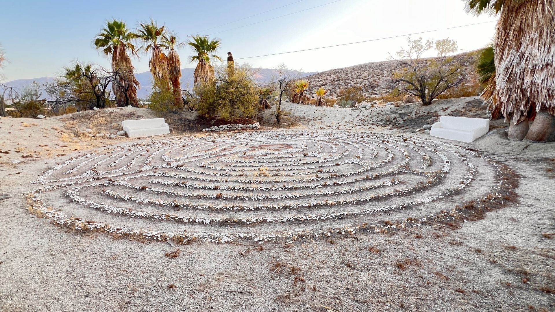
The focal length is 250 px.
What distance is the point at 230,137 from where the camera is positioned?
1571cm

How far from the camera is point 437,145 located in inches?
464

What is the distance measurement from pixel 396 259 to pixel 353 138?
37.4 feet

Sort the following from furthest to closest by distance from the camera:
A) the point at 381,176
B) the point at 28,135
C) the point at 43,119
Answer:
the point at 43,119
the point at 28,135
the point at 381,176

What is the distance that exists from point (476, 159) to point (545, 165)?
5.80 ft

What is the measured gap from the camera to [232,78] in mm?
19594

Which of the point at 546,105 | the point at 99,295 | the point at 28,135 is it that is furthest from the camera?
the point at 28,135

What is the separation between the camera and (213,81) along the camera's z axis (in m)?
20.4

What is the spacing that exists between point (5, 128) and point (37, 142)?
2.88 meters

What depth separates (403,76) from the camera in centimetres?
1988

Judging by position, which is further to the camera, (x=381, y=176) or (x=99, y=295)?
(x=381, y=176)

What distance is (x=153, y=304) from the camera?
2947 mm

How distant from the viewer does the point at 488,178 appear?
279 inches

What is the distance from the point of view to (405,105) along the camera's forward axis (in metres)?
21.3

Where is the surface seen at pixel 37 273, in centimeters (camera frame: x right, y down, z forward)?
(-334, 163, 351)

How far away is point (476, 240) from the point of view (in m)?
4.12

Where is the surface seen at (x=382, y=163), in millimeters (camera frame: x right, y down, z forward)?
(3688, 270, 8906)

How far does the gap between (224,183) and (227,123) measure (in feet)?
46.5

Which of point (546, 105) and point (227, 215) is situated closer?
point (227, 215)

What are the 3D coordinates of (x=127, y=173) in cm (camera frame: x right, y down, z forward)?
(-491, 57, 826)

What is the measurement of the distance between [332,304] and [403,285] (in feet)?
3.23

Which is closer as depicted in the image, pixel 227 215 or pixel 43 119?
pixel 227 215

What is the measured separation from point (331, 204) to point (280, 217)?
4.24 ft
